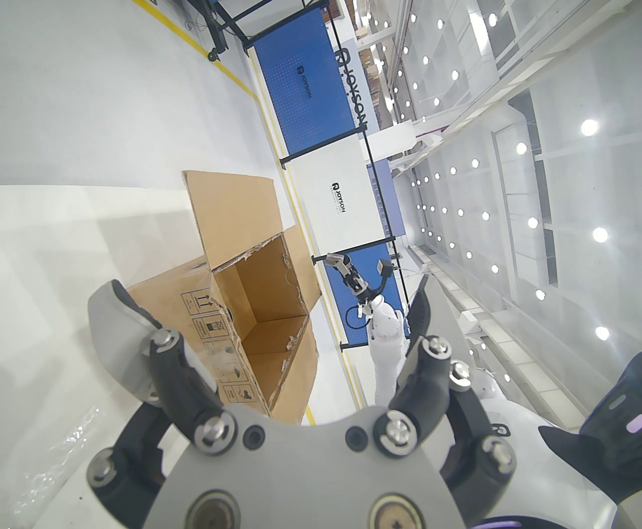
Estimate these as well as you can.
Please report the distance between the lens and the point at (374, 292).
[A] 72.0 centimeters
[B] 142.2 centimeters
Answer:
A
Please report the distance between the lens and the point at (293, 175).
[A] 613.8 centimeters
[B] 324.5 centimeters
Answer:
B
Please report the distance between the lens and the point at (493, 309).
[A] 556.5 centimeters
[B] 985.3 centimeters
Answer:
A
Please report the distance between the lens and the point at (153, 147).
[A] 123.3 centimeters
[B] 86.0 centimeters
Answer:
A
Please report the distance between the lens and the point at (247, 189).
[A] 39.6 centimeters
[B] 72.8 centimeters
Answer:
A
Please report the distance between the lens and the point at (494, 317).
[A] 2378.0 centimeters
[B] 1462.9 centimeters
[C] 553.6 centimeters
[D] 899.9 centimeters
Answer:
C
